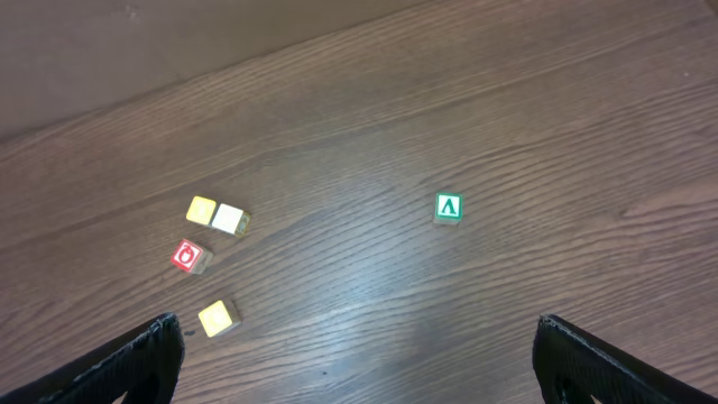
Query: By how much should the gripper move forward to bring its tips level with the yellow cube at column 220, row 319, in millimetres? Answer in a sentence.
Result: To be level with the yellow cube at column 220, row 319, the gripper must still advance 236 mm.
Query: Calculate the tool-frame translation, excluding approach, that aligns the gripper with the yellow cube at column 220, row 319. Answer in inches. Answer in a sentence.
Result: Aligning the claw with the yellow cube at column 220, row 319 in the gripper frame takes 5.9 in to the left and 8.4 in down.
